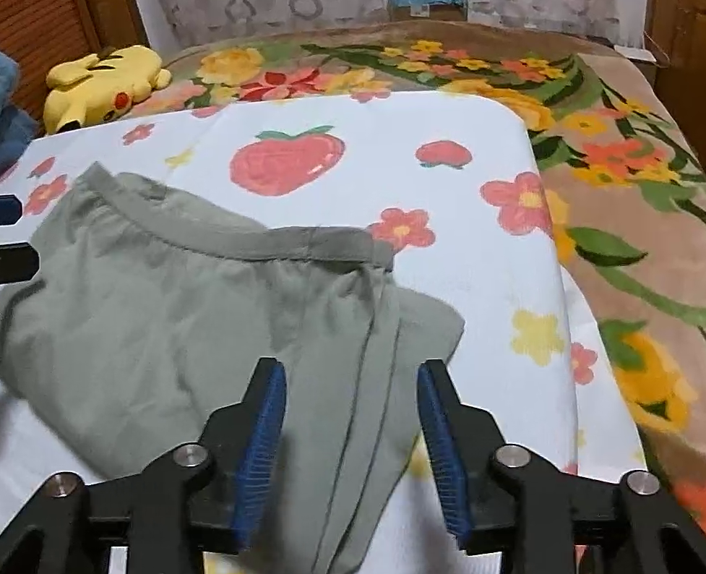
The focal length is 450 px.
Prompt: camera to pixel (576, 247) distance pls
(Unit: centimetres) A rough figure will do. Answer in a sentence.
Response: Pixel (576, 247) is at a depth of 54 cm.

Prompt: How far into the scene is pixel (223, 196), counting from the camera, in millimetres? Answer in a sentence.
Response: Measured from the camera, pixel (223, 196) is 264 mm away.

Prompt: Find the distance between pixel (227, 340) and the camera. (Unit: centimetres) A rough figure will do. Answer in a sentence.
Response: The distance from the camera to pixel (227, 340) is 16 cm.

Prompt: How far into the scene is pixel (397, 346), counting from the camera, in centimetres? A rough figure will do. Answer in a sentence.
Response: The z-distance from the camera to pixel (397, 346) is 16 cm.

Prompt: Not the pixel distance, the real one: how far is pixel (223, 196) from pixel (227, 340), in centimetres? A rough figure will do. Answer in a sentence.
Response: Pixel (223, 196) and pixel (227, 340) sit about 13 cm from each other.

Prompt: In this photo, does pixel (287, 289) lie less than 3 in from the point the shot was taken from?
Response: no

